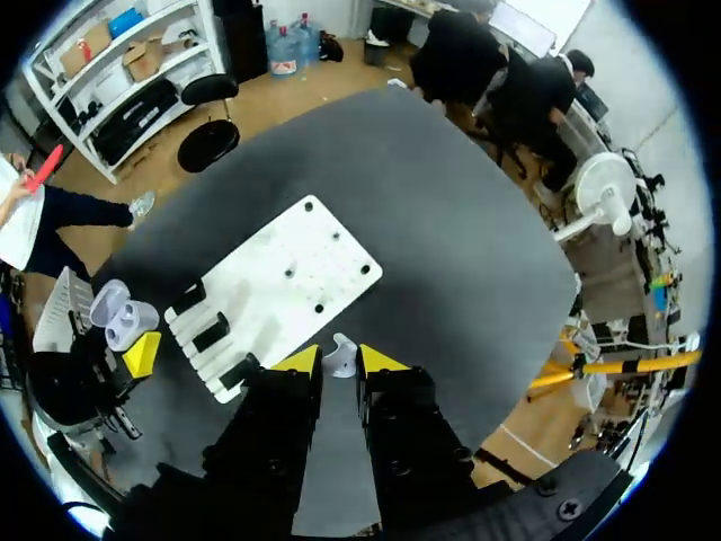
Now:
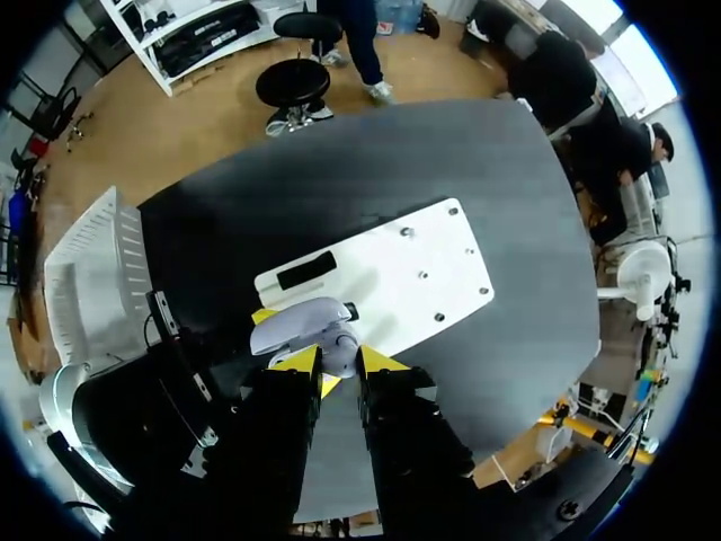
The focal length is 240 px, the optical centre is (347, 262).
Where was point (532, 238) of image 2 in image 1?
[422, 199]
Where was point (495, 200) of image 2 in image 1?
[362, 179]
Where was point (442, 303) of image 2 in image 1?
[321, 294]
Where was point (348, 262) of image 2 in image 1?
[223, 280]
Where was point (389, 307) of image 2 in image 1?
[268, 311]
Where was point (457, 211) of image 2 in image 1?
[313, 204]
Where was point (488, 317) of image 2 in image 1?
[386, 294]
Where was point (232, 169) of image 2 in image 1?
[142, 234]
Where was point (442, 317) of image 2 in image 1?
[321, 308]
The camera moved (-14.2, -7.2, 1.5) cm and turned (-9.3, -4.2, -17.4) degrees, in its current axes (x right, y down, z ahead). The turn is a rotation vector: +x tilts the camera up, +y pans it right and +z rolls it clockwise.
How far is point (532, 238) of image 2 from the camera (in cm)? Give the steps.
Match in image 1: (422, 199)
Lens distortion: too large to triangulate
Depth ≈ 32.7 cm
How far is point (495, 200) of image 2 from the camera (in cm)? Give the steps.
Match in image 1: (362, 179)
Lens distortion: too large to triangulate
Depth ≈ 32.6 cm
